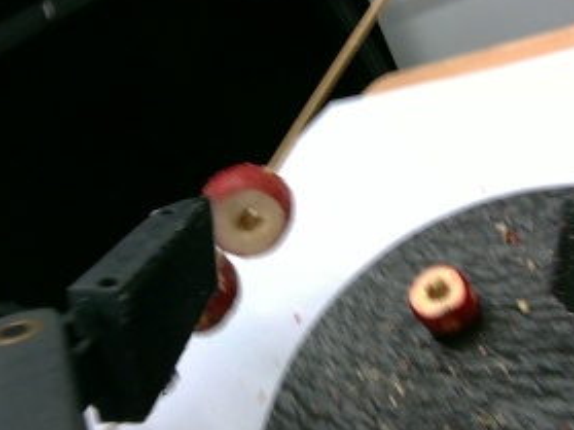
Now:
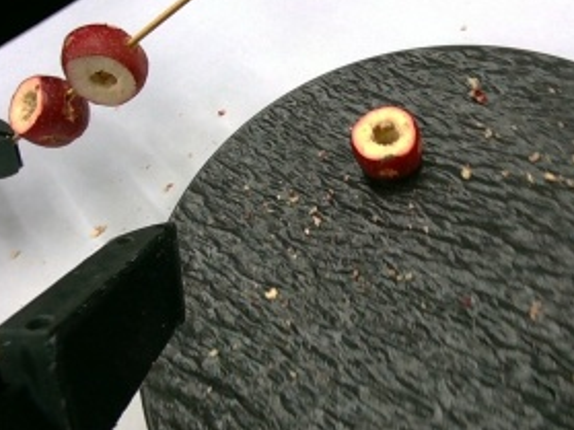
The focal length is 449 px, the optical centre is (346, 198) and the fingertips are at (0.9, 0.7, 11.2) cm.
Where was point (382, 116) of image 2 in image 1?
[431, 277]
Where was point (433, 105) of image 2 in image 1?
[473, 256]
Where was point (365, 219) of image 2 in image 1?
[442, 373]
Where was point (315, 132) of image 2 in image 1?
[380, 308]
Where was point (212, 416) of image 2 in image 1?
out of view
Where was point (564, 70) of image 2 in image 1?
out of view
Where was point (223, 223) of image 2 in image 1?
[313, 413]
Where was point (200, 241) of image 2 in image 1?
out of view
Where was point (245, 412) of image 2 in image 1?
out of view
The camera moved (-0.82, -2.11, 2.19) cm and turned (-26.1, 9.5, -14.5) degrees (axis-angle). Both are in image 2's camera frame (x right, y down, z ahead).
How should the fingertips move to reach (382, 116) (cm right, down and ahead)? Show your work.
Same point in image 1: (431, 277)
Lens distortion: small
Corrected for the turn = (431, 277) rotated by (26.1, -9.5, 14.5) degrees = (360, 80)
Disparity in y = 80 − 116 = -36 px
Pixels from centre = 80 − 198 = -118 px
Depth = (focal length × move down − pixels from centre × move ahead) ÷ disparity = (449 × (-2.11) − (-118) × 2.19) ÷ (-36) = (-947.39 − (-258.42)) ÷ (-36) = -688.97 ÷ (-36) = 19.1 cm
Right of the camera = (x − centre x) × depth ÷ focal length = (382 − 346) × 19.1 ÷ 449 = 1.5 cm
Down from the camera = (y − centre y) × depth ÷ focal length = (116 − 198) × 19.1 ÷ 449 = -3.5 cm
Offset = (right, down, depth) − fingertips = (1.5, -3.5, 19.1) − (0.9, 0.7, 11.2) = (0.6, -4.2, 7.9) cm
Is that point where the fingertips would close? no
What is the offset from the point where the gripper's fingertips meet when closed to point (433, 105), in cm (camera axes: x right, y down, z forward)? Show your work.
Same point in image 1: (473, 256)
Lens distortion: small
Corrected for the turn = (473, 256) rotated by (26.1, -9.5, 14.5) degrees = (406, 70)
Disparity in y = 70 − 105 = -35 px
Pixels from centre = 70 − 198 = -128 px
Depth = (focal length × move down − pixels from centre × move ahead) ÷ disparity = (449 × (-2.11) − (-128) × 2.19) ÷ (-35) = (-947.39 − (-280.32)) ÷ (-35) = -667.07 ÷ (-35) = 19.1 cm
Right of the camera = (x − centre x) × depth ÷ focal length = (433 − 346) × 19.1 ÷ 449 = 3.7 cm
Down from the camera = (y − centre y) × depth ÷ focal length = (105 − 198) × 19.1 ÷ 449 = -4.0 cm
Offset = (right, down, depth) − fingertips = (3.7, -4.0, 19.1) − (0.9, 0.7, 11.2) = (2.8, -4.7, 7.9) cm
Is that point where the fingertips would close? no
